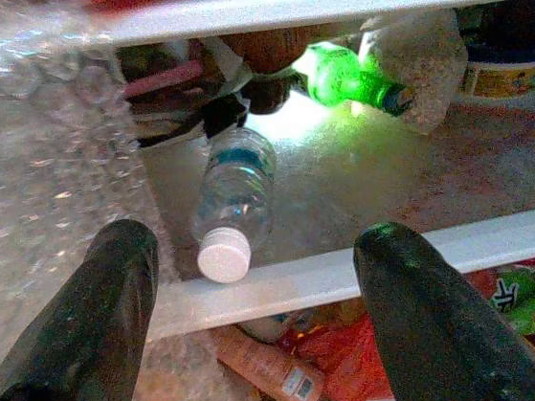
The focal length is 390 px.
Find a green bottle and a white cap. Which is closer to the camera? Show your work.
Green bottle: at (329, 72), depth ≈ 46.6 cm
White cap: at (223, 260), depth ≈ 25.3 cm
Compare the depths: 25.3 < 46.6
Answer: white cap
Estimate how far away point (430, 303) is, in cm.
6.8
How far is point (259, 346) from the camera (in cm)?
42.9
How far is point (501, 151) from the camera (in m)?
0.417
